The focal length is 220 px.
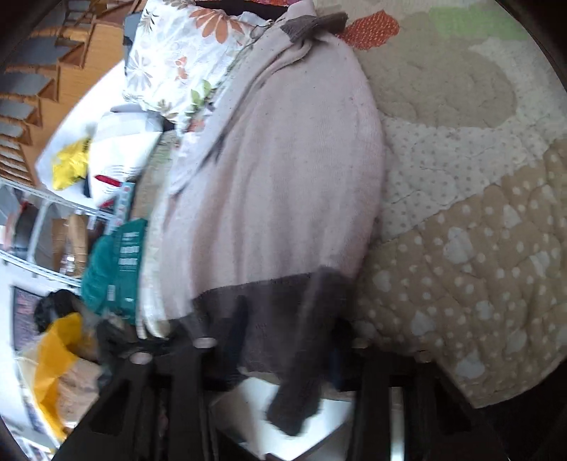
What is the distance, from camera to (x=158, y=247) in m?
0.440

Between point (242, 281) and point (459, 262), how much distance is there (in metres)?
0.124

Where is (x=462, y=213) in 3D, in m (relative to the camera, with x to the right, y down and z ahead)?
(0.072, -0.012, 0.063)

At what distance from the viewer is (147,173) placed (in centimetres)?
74.1

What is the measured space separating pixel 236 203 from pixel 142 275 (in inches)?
21.05

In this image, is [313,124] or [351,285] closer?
[351,285]

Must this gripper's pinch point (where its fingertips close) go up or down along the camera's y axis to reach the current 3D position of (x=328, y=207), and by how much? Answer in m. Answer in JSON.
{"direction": "up", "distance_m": 0.056}

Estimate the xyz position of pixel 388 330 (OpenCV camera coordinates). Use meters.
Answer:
(0.047, 0.037, 0.081)

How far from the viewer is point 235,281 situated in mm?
149

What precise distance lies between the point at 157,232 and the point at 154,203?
0.187m

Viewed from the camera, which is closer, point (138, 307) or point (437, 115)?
point (437, 115)

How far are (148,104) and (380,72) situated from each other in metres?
0.784

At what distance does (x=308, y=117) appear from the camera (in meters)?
0.135

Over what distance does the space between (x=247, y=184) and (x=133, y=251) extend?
23.90 inches

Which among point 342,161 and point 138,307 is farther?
point 138,307

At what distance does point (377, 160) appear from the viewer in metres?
0.095

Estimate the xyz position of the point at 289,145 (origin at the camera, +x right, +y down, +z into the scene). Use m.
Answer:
(0.007, -0.070, 0.143)

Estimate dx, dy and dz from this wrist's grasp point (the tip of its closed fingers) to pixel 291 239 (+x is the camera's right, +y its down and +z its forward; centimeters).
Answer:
(0.5, -3.9, -0.5)

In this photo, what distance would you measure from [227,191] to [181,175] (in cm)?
21.0

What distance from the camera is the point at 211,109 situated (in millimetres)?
419

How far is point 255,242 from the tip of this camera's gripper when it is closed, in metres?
0.045

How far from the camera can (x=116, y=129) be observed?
0.615 m

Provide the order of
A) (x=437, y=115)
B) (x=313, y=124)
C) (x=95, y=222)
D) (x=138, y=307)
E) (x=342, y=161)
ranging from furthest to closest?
(x=95, y=222), (x=138, y=307), (x=313, y=124), (x=342, y=161), (x=437, y=115)

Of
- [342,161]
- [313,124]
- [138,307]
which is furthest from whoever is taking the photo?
[138,307]

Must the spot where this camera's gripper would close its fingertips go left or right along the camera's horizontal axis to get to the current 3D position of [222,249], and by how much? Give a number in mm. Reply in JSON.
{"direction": "left", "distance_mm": 46}

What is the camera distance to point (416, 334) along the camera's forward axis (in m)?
0.071

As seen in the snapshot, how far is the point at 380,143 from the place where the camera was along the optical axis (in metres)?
0.096
